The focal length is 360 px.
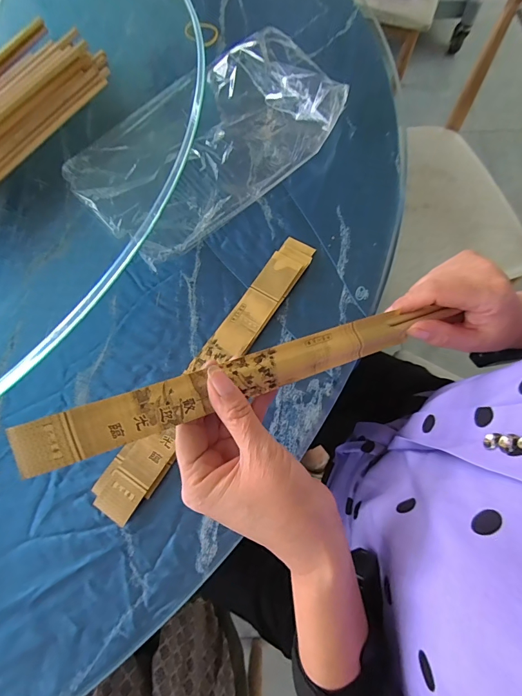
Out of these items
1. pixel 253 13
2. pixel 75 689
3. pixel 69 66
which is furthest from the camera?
pixel 253 13

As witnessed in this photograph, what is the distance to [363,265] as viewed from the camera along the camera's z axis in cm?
35.1

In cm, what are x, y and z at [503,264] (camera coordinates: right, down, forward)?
(48.4, -16.6, 72.6)

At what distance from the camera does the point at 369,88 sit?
0.42m

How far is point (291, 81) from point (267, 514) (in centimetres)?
41.1

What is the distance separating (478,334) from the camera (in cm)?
27.7

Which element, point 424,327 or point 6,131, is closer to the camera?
point 424,327

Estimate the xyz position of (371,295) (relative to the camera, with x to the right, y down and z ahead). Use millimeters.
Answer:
(104, -49, 342)

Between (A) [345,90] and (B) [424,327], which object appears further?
(A) [345,90]

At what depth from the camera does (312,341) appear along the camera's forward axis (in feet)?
0.82

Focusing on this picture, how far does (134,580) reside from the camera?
10.54 inches

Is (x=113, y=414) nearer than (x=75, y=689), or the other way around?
(x=113, y=414)

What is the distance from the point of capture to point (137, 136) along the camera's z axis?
1.308 ft

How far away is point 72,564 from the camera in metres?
0.27

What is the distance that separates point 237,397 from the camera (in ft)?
0.73

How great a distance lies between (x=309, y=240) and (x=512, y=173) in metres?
1.38

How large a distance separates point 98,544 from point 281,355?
0.20 meters

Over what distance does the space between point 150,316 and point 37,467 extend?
16.9 cm

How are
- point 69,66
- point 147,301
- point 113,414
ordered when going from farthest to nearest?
point 69,66, point 147,301, point 113,414

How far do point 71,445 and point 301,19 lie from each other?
23.15 inches

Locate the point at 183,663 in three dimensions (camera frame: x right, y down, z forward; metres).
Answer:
(-0.099, 0.402, 0.464)

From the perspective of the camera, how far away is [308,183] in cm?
39.2

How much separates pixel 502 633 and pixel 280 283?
10.72 inches
